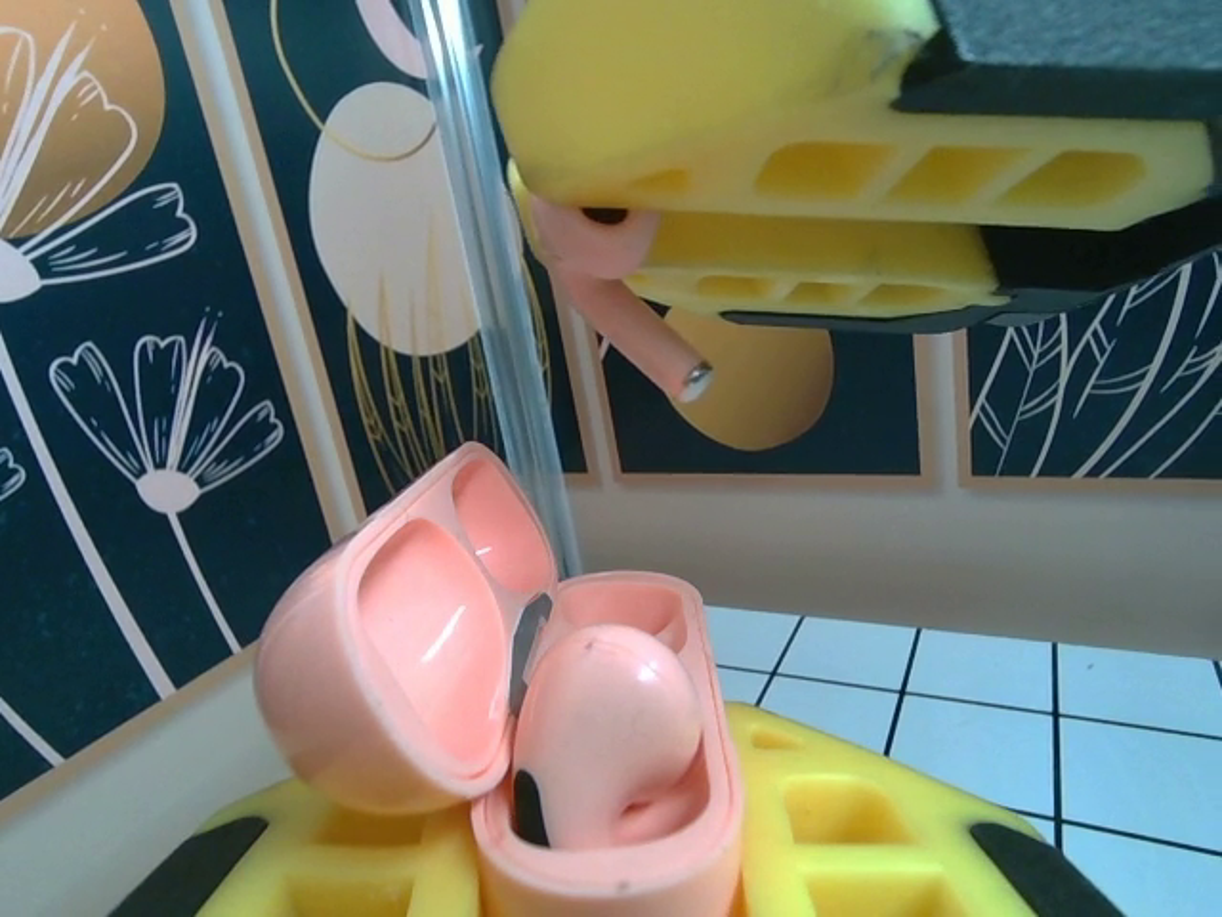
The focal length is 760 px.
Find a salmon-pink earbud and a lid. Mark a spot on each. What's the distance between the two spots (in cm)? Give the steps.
Salmon-pink earbud: pixel (608, 725), depth: about 5.8 cm
Lid: pixel (409, 635), depth: about 6.5 cm
Gap across the image: about 1.8 cm
Depth gap = 6.5 - 5.8 = 0.7 cm
Straight-line distance = sqrt(gap across the image^2 + depth gap^2) = sqrt(1.8^2 + 0.7^2) = 1.9 cm
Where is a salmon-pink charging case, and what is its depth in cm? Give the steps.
Position in the image: (384, 663)
Opposite edges: (321, 559), (740, 855)
Apparent span = sqrt((740 - 321)^2 + (855 - 559)^2) = 513 px
True span: about 3.9 cm
Depth = focal length * true span / apparent span = 760 * 3.9 / 513 = 5.8 cm
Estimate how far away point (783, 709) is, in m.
0.571
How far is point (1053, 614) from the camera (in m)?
0.653
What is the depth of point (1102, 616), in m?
0.634
